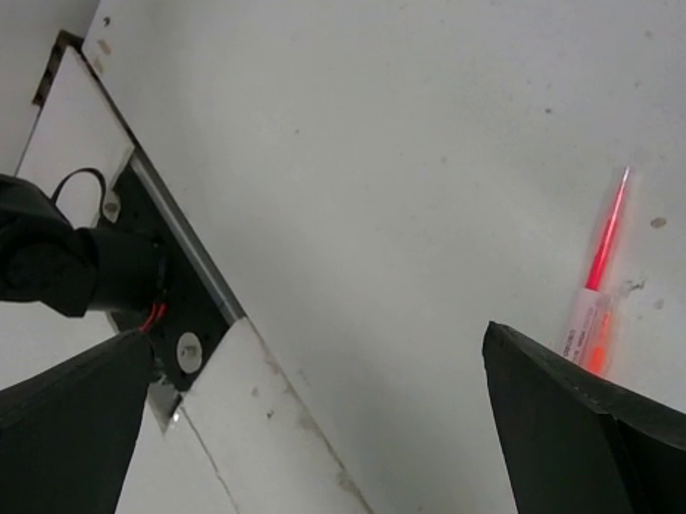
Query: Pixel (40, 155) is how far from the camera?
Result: around 63.3 cm
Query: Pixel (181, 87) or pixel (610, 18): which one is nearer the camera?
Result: pixel (610, 18)
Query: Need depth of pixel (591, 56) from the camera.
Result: around 25.5 cm
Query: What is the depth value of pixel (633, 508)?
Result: around 7.5 cm
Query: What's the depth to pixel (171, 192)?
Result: around 46.3 cm
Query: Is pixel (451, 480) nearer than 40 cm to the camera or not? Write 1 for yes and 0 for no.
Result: 1
